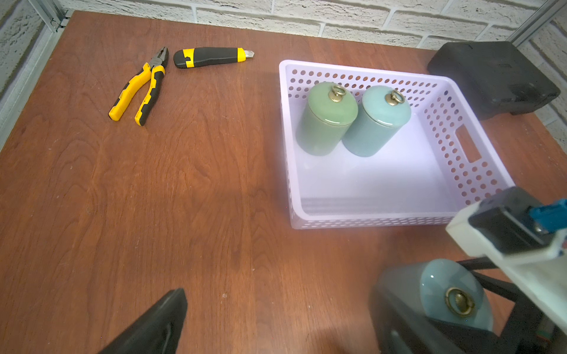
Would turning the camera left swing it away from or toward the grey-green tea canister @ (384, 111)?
away from
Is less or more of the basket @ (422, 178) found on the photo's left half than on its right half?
less
